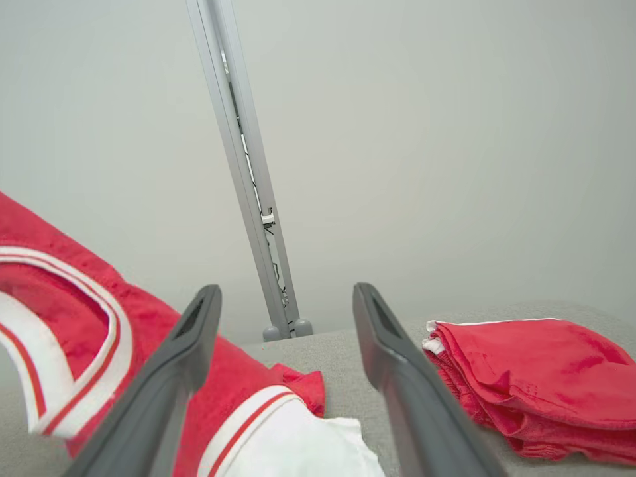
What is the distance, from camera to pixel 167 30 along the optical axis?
0.564 m

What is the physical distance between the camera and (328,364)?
352mm

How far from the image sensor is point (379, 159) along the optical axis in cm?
64.5

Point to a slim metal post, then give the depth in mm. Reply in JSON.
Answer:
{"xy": [243, 165], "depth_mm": 633}

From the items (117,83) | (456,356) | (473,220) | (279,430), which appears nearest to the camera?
(279,430)

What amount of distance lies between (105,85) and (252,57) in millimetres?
275

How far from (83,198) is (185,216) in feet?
0.694

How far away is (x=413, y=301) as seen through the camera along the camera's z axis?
72.1 centimetres

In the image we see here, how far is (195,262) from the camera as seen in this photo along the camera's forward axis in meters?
0.667

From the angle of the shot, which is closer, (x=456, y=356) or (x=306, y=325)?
(x=456, y=356)

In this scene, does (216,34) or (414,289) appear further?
(414,289)

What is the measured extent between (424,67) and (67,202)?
0.726m

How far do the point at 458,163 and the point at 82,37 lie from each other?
720mm

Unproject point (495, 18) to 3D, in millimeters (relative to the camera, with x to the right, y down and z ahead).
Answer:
(295, -368, 598)

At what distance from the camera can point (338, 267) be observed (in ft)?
2.282

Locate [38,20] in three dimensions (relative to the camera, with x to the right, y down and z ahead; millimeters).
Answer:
(-498, -393, 543)

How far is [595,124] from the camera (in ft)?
2.124

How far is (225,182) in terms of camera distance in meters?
0.633
